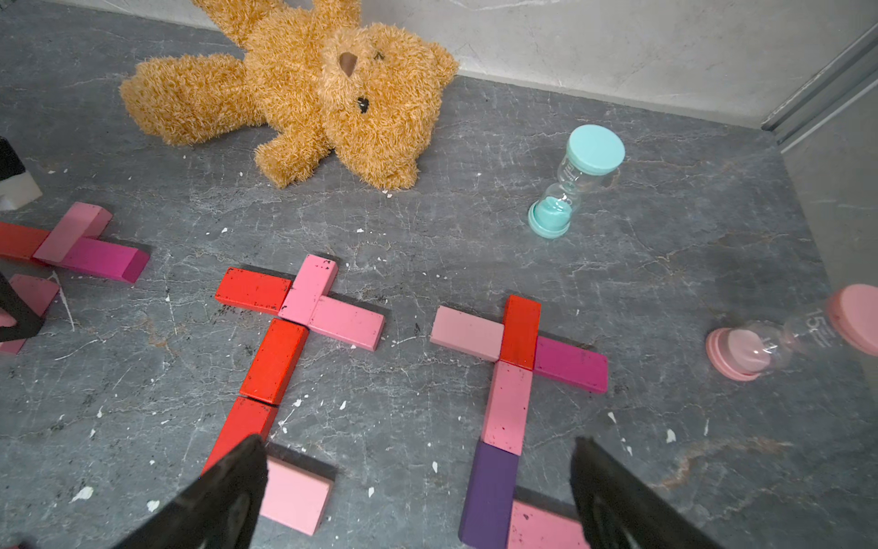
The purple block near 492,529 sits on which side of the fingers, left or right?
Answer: Easy: right.
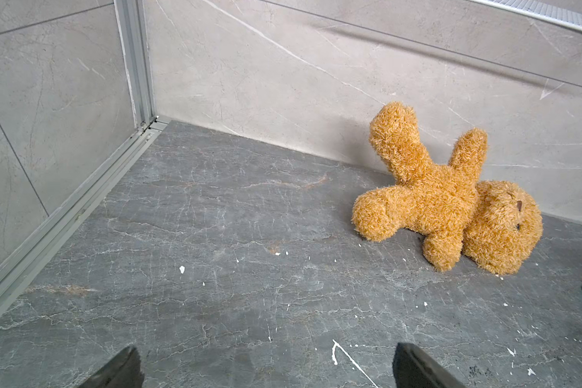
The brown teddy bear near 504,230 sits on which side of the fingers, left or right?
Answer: Easy: right.
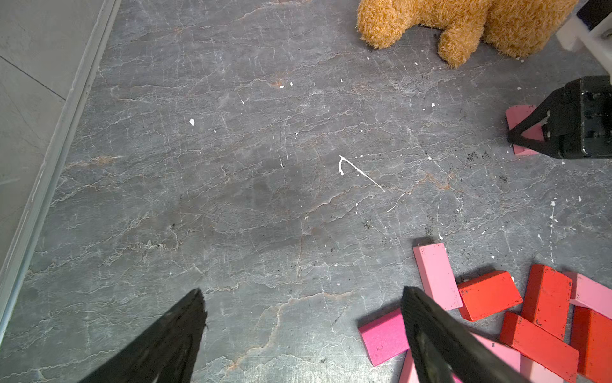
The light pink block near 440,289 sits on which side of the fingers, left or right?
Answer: Easy: right.
